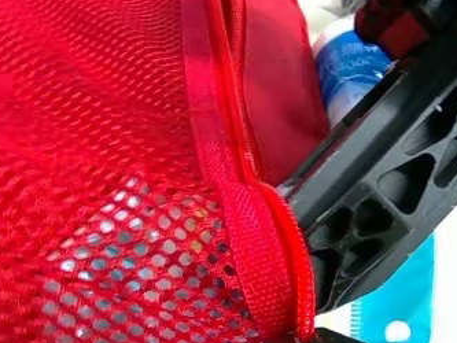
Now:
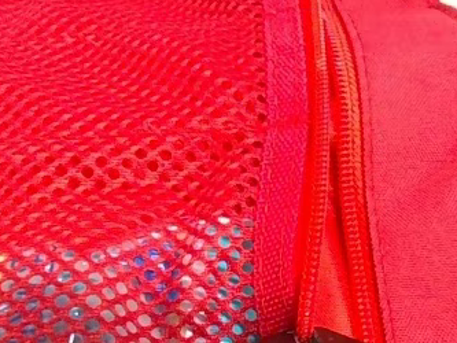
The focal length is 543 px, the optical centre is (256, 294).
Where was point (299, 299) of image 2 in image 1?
moved
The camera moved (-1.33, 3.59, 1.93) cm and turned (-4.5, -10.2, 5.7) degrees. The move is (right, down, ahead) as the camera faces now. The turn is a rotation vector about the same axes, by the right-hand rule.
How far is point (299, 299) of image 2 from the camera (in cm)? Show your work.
In image 1: it moved, so can't triangulate
Depth by eye ≈ 9.8 cm
